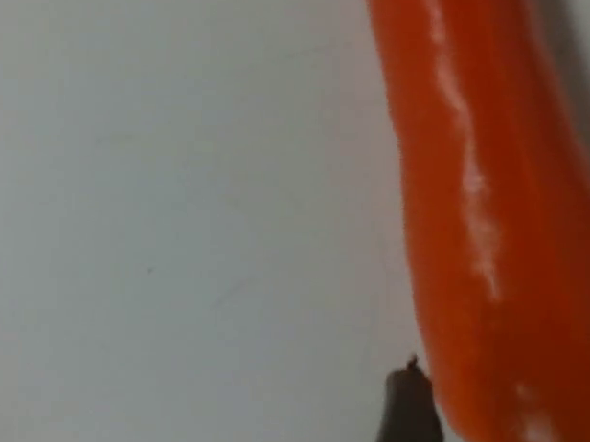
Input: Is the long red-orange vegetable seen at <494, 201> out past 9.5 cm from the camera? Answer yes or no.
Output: Yes.
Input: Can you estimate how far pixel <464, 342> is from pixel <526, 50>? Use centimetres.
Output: Somewhere around 5.4 cm.
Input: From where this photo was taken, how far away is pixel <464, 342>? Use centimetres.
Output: About 15.5 cm from the camera.
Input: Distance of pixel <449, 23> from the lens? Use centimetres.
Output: Its depth is about 15.1 cm.
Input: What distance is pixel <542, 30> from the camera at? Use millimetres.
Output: It's roughly 163 mm from the lens.
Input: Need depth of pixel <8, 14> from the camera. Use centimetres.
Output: Looks like 17.3 cm.
